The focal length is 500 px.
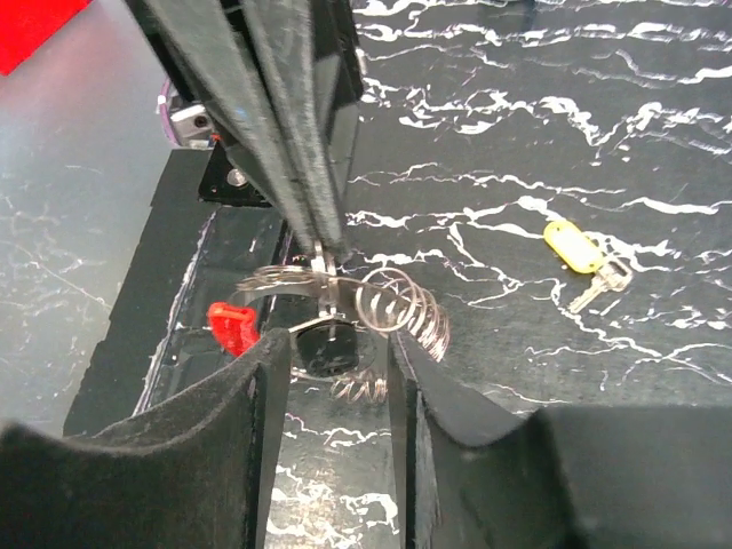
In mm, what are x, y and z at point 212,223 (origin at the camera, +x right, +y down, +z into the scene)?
(-128, -42, 412)

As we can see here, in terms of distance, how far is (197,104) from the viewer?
0.193 meters

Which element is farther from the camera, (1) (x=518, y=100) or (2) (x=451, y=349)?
(1) (x=518, y=100)

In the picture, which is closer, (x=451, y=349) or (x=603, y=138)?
(x=451, y=349)

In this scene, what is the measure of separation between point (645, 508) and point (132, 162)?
1.637 ft

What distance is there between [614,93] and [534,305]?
21.6 cm

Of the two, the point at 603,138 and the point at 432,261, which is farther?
the point at 603,138

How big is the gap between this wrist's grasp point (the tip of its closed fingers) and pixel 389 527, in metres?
0.196

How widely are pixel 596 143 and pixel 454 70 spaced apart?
14.5 cm

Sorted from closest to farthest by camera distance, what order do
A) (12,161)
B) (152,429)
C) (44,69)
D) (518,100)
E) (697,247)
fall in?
(152,429)
(697,247)
(518,100)
(12,161)
(44,69)

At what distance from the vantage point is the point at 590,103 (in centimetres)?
42.2

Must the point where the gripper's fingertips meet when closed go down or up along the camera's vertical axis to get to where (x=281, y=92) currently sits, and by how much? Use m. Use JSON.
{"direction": "up", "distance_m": 0.071}

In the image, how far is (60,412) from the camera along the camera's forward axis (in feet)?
1.151

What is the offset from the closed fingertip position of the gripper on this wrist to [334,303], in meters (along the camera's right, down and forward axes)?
(-0.001, -0.010, 0.014)

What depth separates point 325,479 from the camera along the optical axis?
12.18 inches

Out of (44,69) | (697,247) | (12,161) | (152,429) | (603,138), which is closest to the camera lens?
(152,429)

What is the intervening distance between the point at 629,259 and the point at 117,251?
40.0cm

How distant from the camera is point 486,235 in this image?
0.376m

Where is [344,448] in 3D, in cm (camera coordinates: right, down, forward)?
(-1.4, 11.2, 31.7)

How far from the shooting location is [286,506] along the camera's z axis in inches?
12.02

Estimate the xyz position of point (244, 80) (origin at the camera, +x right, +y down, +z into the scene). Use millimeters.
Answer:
(-35, -55, 140)

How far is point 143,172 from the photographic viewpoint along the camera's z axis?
448 mm

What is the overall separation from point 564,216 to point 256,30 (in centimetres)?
29.9

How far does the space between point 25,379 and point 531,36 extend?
0.521 m

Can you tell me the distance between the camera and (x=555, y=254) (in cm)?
36.1

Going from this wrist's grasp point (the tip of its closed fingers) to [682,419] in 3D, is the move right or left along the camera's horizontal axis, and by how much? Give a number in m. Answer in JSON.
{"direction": "right", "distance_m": 0.031}

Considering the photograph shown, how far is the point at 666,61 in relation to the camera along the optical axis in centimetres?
43.3
